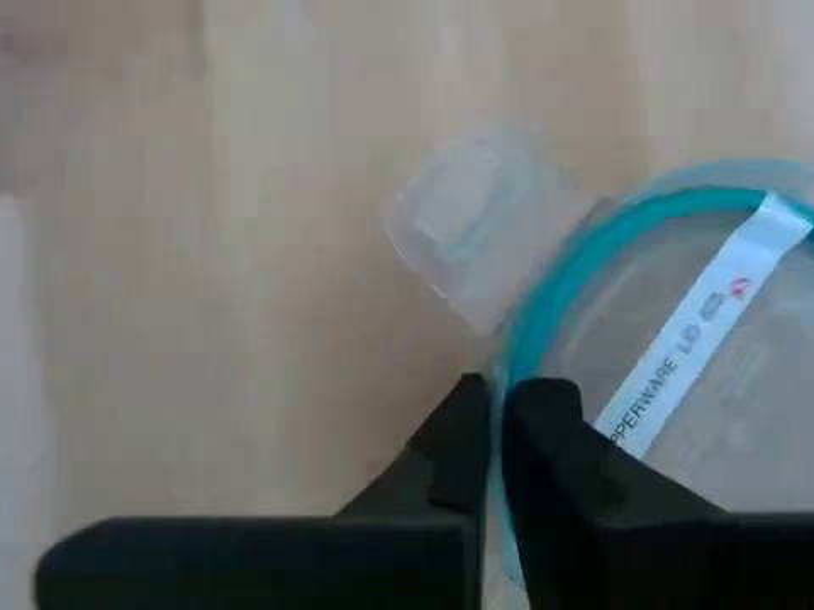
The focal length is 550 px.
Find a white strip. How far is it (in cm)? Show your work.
Pixel: (770, 234)
Opposite edges: (679, 306), (723, 340)
Span in the image = √((723 - 679)² + (340 - 306)²) = 56 px
Physical span ≈ 1.2 cm
Distance = focal length · physical span / span in the image = 550 · 1.2 / 56 = 11.8 cm
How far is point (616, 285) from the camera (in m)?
0.114
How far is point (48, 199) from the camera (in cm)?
10.7
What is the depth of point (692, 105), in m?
0.127
